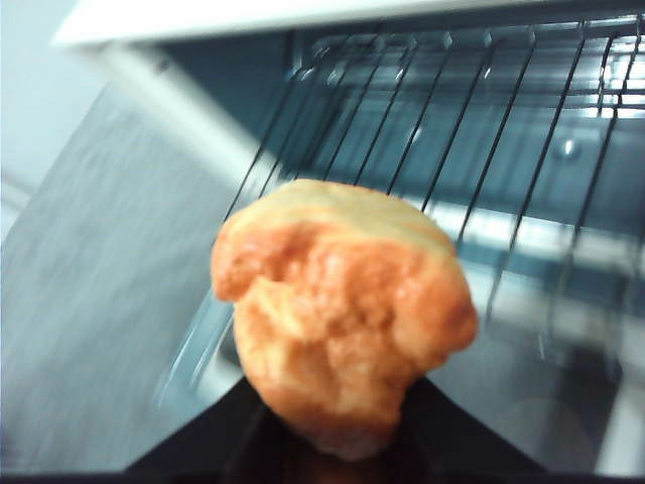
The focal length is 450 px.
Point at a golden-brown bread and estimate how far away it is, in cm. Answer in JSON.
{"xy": [346, 284], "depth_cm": 7.4}
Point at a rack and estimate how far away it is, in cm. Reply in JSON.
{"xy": [384, 111], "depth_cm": 34.3}
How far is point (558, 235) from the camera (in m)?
0.241
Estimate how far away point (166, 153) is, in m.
0.529
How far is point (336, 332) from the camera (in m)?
0.075
